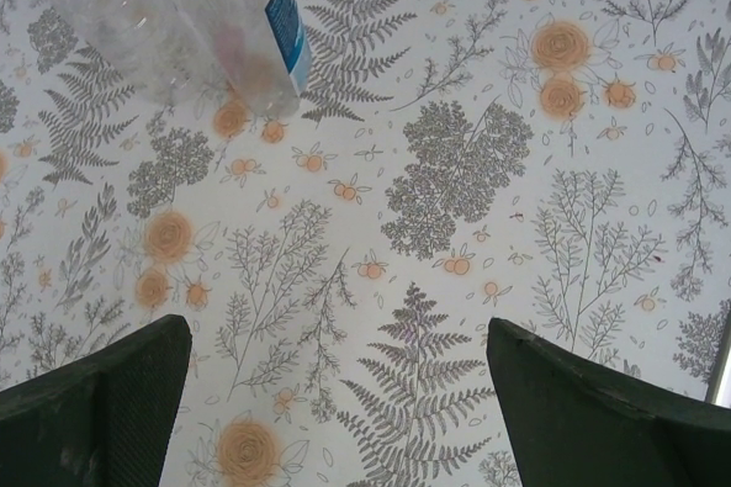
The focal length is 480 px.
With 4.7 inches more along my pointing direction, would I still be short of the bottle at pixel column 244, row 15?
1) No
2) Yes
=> 2) Yes
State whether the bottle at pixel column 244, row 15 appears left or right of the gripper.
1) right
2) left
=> 2) left
